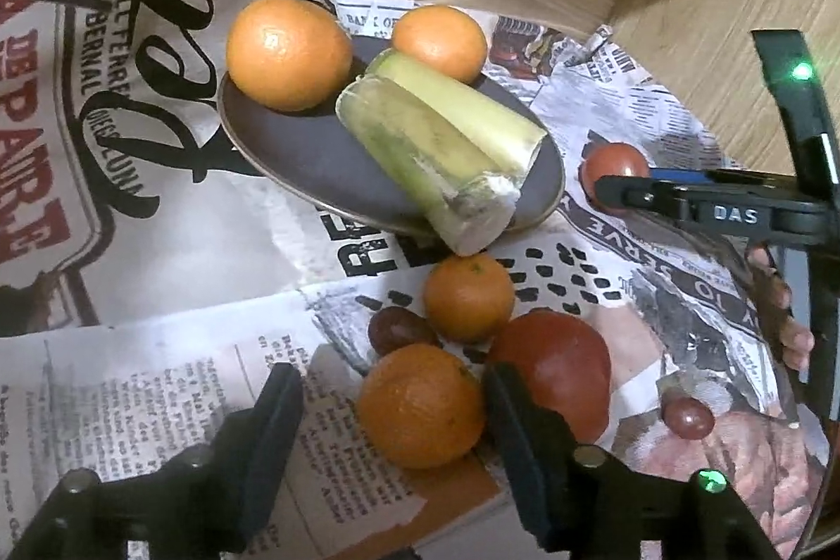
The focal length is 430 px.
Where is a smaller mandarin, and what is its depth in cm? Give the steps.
Position in the image: (467, 297)
Edge pixels: (423, 303), (515, 295)
Apparent size = sqrt((515 - 423)**2 + (303 - 295)**2) = 92 px
Actual size ~ 3.4 cm
Distance from the camera = focal length * actual size / apparent size = 430 * 3.4 / 92 = 15.9 cm
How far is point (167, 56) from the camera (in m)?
0.21
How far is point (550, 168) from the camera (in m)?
0.23
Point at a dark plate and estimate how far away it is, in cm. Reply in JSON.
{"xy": [310, 160], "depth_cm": 19.4}
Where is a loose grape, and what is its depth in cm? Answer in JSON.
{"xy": [687, 418], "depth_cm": 14.5}
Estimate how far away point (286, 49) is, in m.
0.18
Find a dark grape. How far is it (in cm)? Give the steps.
Position in the image: (398, 328)
Edge pixels: (368, 338), (428, 323)
Apparent size = sqrt((428 - 368)**2 + (338 - 323)**2) = 62 px
Actual size ~ 2.2 cm
Distance from the camera = focal length * actual size / apparent size = 430 * 2.2 / 62 = 15.3 cm
